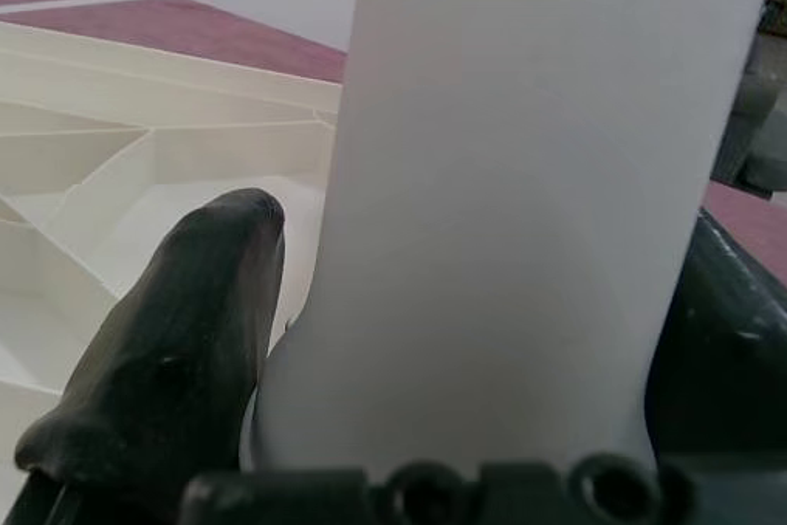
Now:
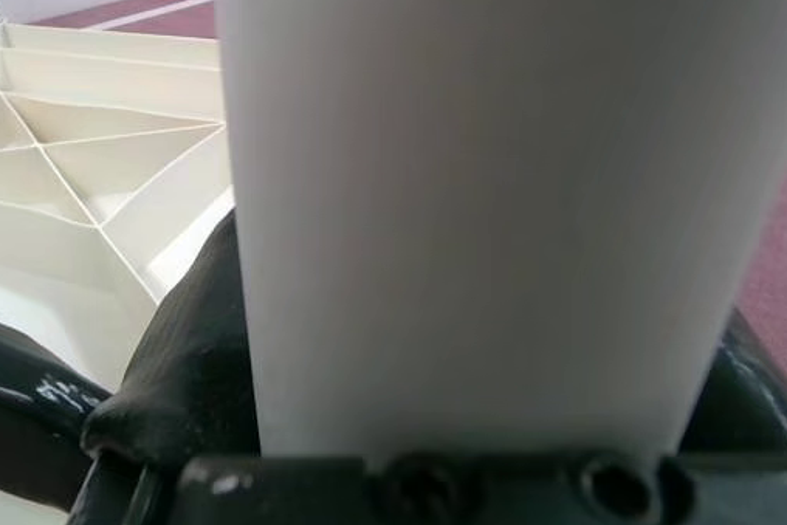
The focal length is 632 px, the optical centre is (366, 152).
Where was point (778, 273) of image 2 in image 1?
hidden
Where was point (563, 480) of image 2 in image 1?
on the gripper
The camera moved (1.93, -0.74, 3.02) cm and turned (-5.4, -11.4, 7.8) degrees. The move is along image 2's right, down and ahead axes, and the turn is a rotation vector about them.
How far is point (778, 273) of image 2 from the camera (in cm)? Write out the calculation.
Match in image 1: hidden, so can't triangulate
Depth ≈ 24.5 cm
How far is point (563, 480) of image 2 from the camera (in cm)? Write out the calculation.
Match in image 1: it moves with the camera, so can't triangulate
Depth ≈ 5.5 cm
